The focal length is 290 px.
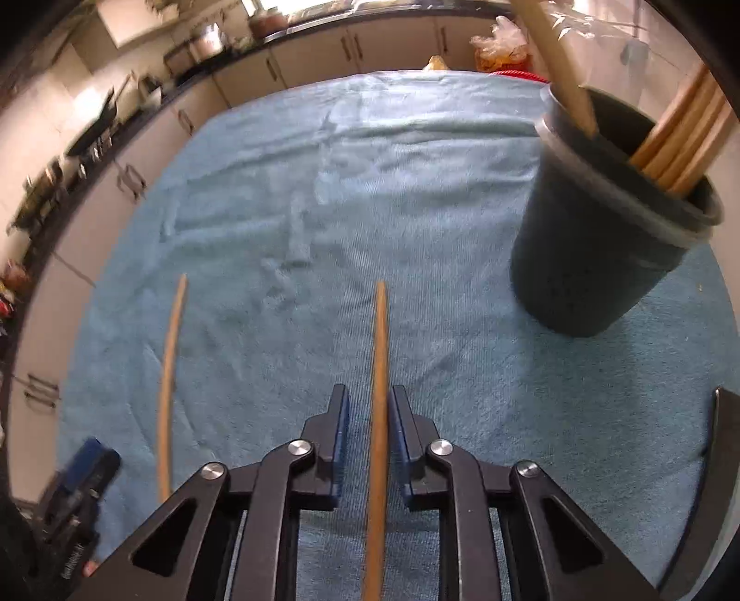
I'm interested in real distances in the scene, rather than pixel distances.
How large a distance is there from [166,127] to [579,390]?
140.8 cm

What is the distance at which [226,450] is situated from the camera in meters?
0.13

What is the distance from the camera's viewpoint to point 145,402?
6.05 inches

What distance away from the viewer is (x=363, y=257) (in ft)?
0.54

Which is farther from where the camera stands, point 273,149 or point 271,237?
point 273,149

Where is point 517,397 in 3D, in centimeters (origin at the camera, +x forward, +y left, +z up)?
(11.4, -7.1, -3.6)

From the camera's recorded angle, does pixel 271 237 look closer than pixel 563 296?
No

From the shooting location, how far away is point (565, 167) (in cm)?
6.3

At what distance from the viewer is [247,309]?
0.542ft

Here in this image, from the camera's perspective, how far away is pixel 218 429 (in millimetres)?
137

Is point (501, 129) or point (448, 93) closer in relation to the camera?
point (501, 129)

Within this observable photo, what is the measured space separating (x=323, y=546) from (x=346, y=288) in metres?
0.14

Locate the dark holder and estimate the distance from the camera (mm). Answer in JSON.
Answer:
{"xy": [597, 241], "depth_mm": 67}

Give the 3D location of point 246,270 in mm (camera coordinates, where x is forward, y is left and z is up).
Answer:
(179, 80, 33)

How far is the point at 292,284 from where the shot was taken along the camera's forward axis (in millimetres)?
165

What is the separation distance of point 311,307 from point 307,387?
4.4 centimetres

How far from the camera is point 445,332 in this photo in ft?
0.44

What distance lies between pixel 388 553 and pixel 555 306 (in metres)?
0.14
